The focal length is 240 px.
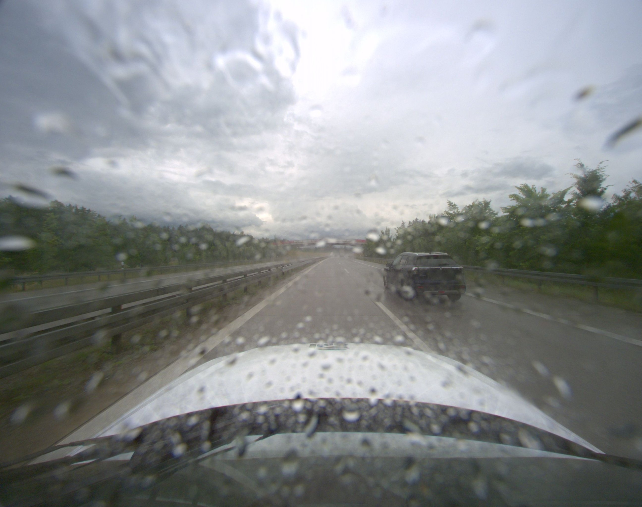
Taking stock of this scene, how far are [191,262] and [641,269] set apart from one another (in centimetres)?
3831

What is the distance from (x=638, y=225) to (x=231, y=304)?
14013mm

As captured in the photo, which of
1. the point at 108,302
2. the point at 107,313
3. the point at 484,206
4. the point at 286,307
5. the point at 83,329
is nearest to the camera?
the point at 83,329

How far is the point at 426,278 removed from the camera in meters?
5.77

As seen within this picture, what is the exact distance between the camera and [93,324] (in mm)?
3257

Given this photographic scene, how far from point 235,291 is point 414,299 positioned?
774cm

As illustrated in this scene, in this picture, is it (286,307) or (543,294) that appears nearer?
(286,307)

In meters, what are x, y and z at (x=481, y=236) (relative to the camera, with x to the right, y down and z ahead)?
(10.02, -1.00, 15.44)

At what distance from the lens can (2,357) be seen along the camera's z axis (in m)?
2.35

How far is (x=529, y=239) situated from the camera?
14807mm

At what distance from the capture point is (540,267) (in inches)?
519

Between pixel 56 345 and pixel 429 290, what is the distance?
6287mm

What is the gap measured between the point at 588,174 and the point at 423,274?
11.7 metres

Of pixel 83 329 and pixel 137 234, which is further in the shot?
pixel 137 234

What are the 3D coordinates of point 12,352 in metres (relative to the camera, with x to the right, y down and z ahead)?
(-3.09, 0.97, 2.37)

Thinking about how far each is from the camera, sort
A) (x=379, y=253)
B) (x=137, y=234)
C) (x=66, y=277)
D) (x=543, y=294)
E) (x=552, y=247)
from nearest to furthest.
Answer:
(x=543, y=294) < (x=552, y=247) < (x=66, y=277) < (x=137, y=234) < (x=379, y=253)

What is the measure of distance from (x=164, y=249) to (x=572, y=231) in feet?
115

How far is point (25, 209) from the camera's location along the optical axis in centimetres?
5670

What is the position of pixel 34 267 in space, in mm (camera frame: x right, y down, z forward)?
(-19349, 1032, 15951)

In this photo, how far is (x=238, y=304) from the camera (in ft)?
24.6

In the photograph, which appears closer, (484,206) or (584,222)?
(584,222)

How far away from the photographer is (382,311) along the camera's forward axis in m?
6.43

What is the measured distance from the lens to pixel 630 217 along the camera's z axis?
9167 millimetres
